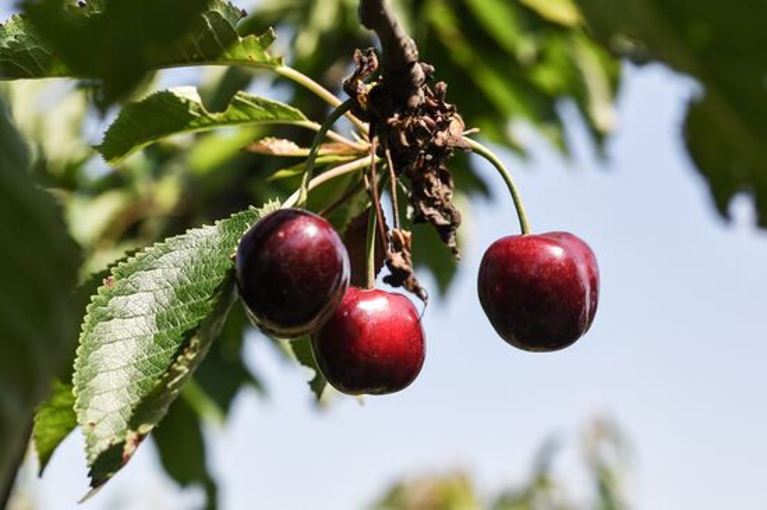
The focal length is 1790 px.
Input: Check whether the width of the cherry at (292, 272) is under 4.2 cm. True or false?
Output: True
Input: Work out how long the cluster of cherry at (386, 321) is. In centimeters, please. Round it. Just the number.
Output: 7
